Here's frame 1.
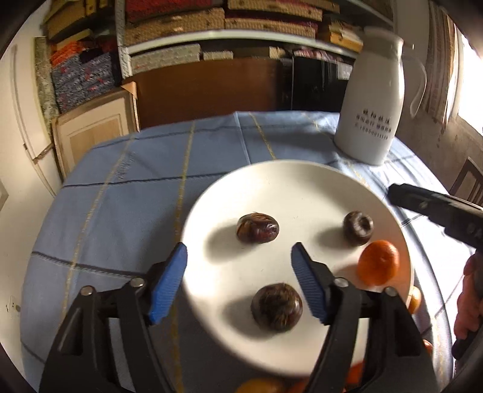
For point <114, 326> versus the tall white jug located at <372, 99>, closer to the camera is point <114, 326>.
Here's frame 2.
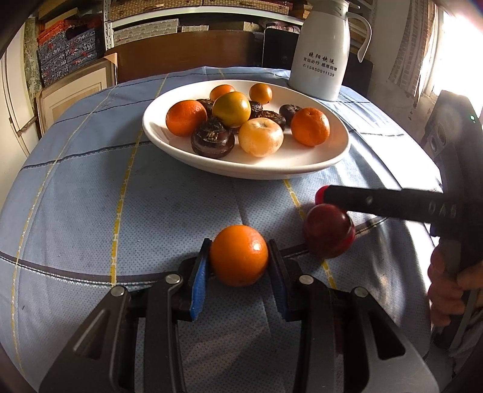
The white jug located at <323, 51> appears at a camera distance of 28.7 centimeters.
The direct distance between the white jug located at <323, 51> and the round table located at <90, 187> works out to 49.2 centimeters.
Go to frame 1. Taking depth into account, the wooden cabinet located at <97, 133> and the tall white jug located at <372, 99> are 120.1 centimeters apart.
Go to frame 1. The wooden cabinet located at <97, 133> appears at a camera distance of 77.8 centimeters.
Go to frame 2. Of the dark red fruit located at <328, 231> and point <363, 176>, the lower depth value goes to the dark red fruit located at <328, 231>.
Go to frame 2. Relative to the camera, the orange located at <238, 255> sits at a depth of 9.4 centimeters.
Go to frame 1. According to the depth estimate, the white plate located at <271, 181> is 24.6 centimeters from the camera.
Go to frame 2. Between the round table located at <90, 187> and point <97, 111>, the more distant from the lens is point <97, 111>.
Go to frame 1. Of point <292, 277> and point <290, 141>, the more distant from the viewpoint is point <290, 141>.
